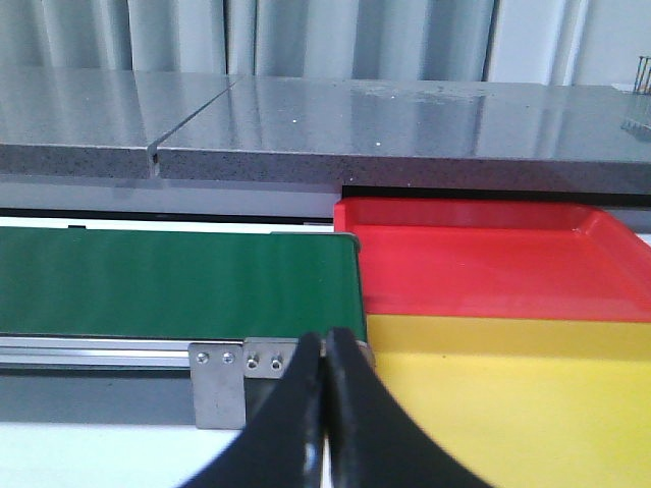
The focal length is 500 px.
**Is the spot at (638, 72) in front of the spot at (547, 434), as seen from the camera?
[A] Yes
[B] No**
B

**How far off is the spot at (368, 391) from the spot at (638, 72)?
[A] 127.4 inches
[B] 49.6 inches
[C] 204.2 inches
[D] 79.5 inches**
B

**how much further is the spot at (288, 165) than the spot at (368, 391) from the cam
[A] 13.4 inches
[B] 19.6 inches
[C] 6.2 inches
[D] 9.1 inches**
B

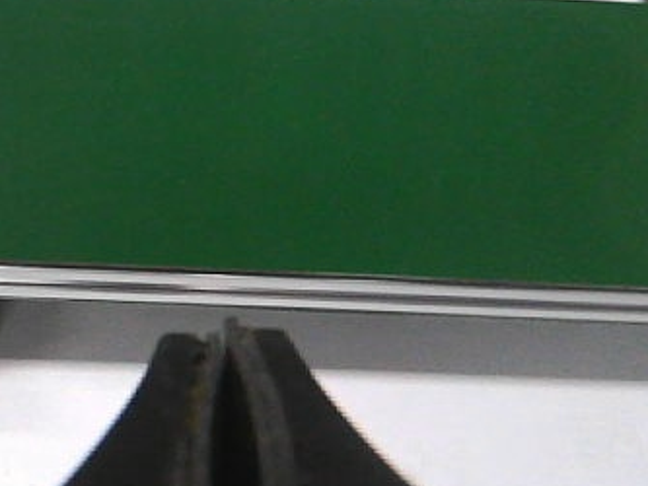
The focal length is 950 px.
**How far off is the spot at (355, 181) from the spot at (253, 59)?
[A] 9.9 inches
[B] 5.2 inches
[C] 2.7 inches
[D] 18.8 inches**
C

